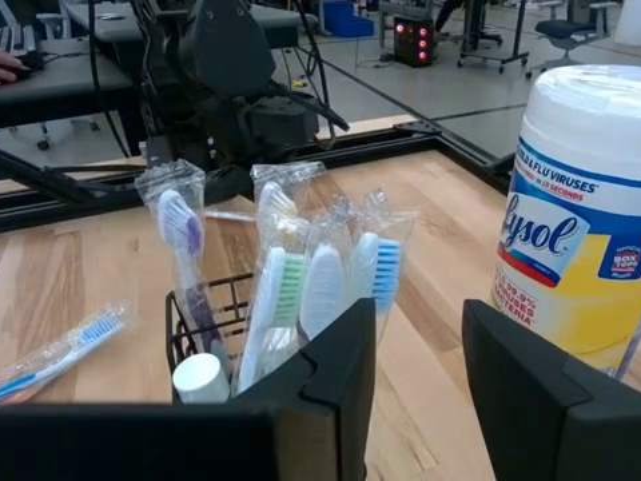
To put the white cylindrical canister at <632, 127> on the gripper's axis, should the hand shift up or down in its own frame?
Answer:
up
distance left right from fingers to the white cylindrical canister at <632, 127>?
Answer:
right: 10.8 centimetres
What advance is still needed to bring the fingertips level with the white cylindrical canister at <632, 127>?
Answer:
11.1 centimetres
